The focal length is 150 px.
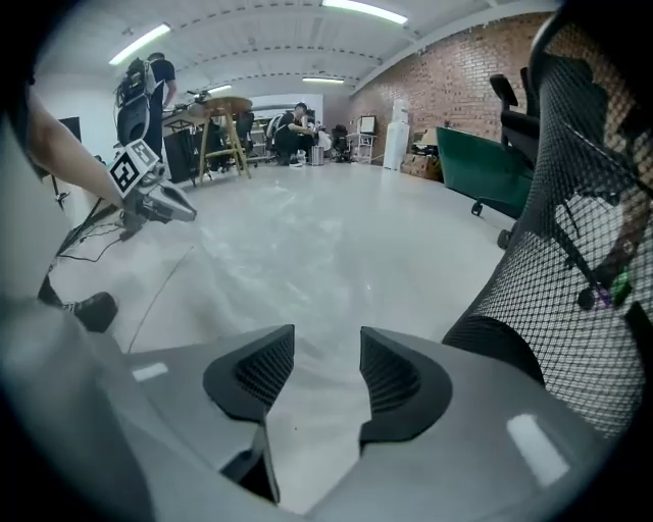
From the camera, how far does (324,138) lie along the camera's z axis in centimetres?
224.4

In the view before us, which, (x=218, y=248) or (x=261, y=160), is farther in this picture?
(x=261, y=160)

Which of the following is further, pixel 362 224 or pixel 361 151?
pixel 361 151

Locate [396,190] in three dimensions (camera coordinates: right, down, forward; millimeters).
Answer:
(438, -405, 853)

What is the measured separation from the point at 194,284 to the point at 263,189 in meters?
0.724

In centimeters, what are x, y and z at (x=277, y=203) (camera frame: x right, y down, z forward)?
(-18.2, -20.0, 55.3)

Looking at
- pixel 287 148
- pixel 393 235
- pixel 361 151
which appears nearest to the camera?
pixel 393 235

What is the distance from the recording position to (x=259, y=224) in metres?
0.402

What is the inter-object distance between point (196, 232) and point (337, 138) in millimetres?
5133

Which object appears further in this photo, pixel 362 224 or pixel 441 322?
pixel 362 224

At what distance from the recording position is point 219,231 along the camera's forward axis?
1.216ft

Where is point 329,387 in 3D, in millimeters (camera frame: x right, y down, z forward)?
(4, 124, 119)

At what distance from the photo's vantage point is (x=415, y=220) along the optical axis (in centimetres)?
45.5

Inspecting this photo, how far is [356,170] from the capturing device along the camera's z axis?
1.747 meters

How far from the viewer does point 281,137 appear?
2072 millimetres

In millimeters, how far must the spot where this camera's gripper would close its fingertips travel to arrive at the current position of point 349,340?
78

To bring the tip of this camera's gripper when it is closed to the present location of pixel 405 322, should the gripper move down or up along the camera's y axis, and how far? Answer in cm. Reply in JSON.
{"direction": "down", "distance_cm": 3.3}

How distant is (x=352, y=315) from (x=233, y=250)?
0.272 m

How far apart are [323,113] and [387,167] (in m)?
3.647

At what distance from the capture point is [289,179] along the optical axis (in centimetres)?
104.0

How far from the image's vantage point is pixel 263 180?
103.8 centimetres

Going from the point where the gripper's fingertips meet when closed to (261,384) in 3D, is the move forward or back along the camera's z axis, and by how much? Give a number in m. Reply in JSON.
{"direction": "back", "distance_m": 0.043}

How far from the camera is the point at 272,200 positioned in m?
0.591

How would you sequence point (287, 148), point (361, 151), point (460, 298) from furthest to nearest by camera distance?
point (361, 151), point (287, 148), point (460, 298)

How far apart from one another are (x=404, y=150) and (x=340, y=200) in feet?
8.896

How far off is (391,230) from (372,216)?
9.8cm

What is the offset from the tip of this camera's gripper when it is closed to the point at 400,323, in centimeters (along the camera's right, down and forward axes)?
(10.3, 3.4, 6.9)
